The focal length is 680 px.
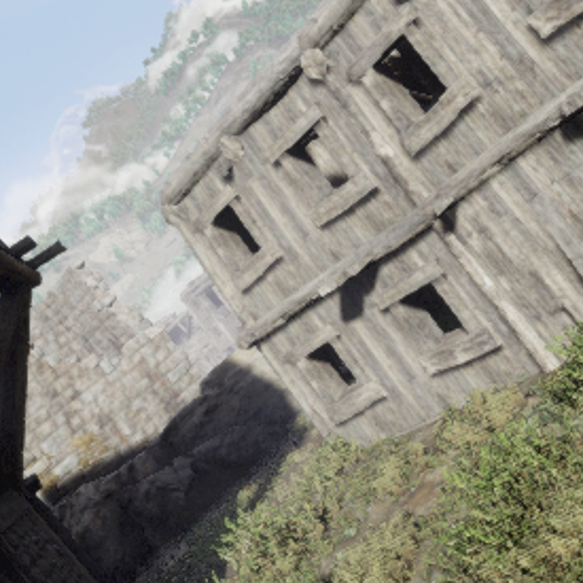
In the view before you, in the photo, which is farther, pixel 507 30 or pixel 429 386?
pixel 429 386

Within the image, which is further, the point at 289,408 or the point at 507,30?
the point at 289,408

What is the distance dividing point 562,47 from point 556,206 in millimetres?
1922

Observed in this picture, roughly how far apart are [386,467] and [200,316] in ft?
159

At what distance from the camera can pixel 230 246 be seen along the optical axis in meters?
11.8

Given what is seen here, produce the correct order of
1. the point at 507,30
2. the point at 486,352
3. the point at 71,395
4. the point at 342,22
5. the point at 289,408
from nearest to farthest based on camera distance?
the point at 507,30
the point at 342,22
the point at 486,352
the point at 289,408
the point at 71,395

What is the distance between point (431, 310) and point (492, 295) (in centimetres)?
642

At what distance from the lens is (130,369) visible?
24588mm

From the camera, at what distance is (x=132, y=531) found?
57.8ft

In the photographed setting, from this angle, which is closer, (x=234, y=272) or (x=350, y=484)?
(x=350, y=484)

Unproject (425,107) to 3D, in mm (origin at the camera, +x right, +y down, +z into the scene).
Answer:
(3791, -5212, 18197)

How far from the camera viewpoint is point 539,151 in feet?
24.8

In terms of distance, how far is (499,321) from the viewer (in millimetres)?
9141

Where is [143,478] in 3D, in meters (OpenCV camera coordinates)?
(-3.54, 4.43, 18.82)

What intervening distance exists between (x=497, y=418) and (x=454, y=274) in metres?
1.92

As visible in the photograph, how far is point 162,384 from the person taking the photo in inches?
982

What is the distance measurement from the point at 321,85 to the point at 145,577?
11.3 m

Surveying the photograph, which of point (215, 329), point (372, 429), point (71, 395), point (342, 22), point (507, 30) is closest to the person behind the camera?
point (507, 30)

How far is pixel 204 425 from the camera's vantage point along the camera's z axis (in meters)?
19.6

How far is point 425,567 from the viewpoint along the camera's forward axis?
7424 mm

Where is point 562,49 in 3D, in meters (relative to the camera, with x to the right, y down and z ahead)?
(3.01, -2.66, 6.85)

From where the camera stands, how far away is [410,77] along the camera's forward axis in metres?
17.1

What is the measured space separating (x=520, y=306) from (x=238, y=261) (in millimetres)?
4970
